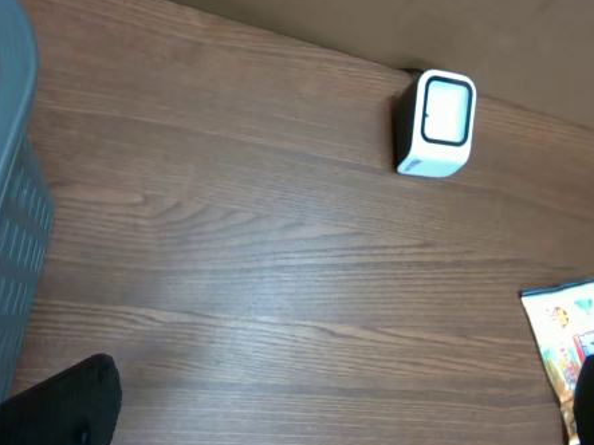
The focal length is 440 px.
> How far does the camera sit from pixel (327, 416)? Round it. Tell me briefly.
50 centimeters from the camera.
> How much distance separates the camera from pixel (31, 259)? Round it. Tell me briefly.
Depth: 39 centimeters.
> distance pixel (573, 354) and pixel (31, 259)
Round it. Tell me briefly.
Estimated: 70 centimeters.
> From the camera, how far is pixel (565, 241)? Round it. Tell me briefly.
Roughly 66 centimeters from the viewpoint.
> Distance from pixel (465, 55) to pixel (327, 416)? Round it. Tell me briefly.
~51 centimeters
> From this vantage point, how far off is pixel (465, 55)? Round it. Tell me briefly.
Its depth is about 59 centimeters.
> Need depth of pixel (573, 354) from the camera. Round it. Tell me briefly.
Approximately 61 centimeters.
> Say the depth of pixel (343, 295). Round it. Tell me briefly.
Pixel (343, 295) sits about 54 centimeters away.
